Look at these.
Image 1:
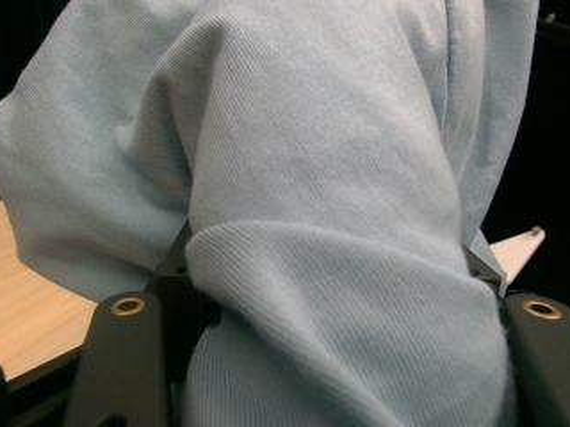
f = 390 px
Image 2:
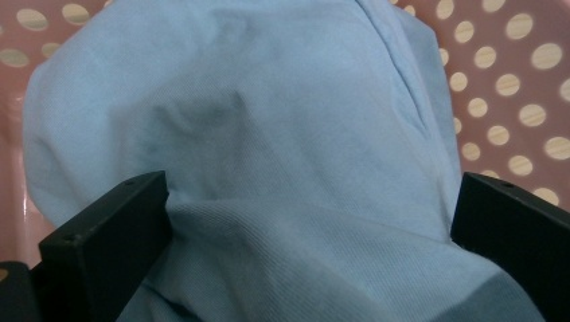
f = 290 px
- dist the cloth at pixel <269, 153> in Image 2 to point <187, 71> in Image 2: 3.7 centimeters
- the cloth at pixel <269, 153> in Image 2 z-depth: 7.3 centimeters
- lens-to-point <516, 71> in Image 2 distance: 11.3 centimeters
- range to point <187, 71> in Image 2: 8.5 centimeters
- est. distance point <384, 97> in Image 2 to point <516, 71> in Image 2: 6.6 centimeters
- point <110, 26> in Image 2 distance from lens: 9.0 centimeters
